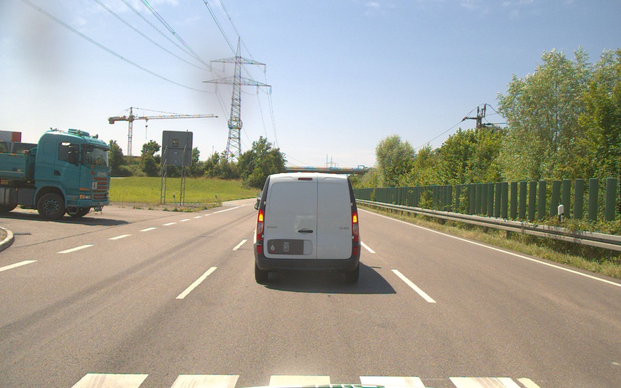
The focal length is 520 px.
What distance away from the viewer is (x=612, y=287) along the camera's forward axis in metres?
8.77

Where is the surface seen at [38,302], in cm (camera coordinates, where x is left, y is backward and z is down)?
(367, -692, 141)

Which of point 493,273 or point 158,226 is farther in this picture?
point 158,226

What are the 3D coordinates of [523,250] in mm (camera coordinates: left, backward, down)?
(-5723, -14404, 1562)

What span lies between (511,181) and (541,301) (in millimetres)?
14638

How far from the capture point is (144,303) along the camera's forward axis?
6.92 metres

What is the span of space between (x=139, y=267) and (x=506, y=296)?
672 cm

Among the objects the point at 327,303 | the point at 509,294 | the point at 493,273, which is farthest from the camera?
the point at 493,273

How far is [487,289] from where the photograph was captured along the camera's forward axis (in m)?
8.29

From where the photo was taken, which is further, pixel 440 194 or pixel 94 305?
pixel 440 194

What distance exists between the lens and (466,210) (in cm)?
2180

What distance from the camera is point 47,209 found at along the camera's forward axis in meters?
20.6

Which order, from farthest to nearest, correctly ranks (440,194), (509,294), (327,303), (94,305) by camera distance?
1. (440,194)
2. (509,294)
3. (327,303)
4. (94,305)

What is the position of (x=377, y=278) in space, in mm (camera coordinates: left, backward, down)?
(-1071, -9056, 1446)

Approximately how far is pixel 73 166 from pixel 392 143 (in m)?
39.4

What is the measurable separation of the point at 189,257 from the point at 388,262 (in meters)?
4.41

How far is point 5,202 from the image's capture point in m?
20.7

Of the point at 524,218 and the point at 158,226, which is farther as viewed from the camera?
the point at 158,226

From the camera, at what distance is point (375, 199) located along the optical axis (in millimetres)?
47834

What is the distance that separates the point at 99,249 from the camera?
12.9 m

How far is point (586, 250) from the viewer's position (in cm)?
1305

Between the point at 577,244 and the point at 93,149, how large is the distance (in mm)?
17652

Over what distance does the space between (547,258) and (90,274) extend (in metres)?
10.2
